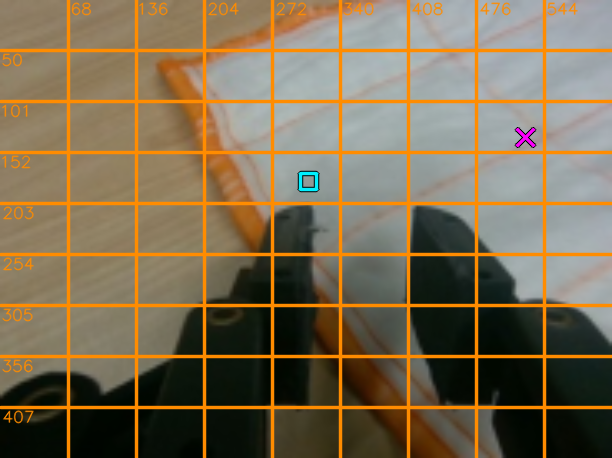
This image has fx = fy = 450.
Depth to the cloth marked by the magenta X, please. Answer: Its depth is about 141 mm.
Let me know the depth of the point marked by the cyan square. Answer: I'd estimate 136 mm.
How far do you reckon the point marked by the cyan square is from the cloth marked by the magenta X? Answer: That's roughly 71 mm.
